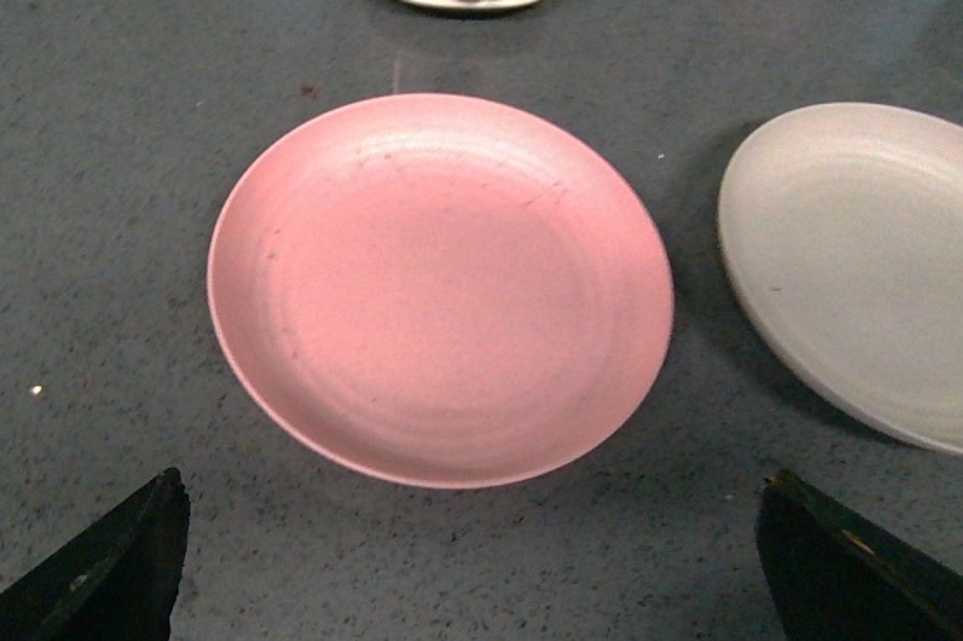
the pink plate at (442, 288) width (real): 9 inches
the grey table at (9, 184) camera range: 15 inches
